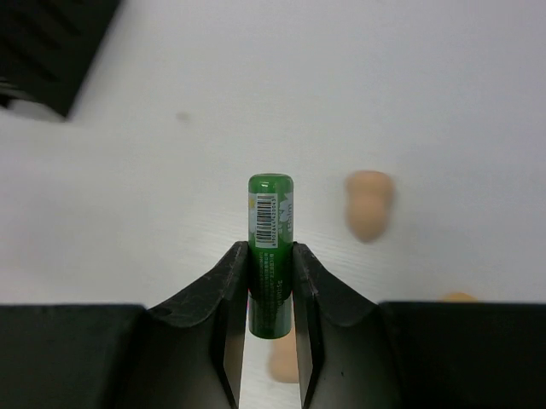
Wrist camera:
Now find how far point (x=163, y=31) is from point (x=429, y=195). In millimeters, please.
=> ~354 millimeters
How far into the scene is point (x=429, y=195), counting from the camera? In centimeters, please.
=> ~28.3 centimeters
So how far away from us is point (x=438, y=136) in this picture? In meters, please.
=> ~0.295 meters
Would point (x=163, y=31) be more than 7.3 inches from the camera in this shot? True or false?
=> True
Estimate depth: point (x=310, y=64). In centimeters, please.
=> ~34.6 centimeters
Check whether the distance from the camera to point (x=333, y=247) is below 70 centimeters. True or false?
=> True
